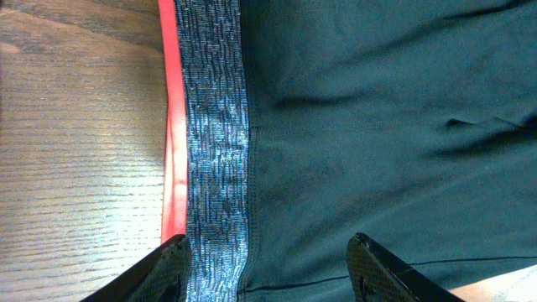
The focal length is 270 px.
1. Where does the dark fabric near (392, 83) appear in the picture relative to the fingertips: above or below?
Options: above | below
above
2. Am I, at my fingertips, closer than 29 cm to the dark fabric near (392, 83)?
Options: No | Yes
Yes
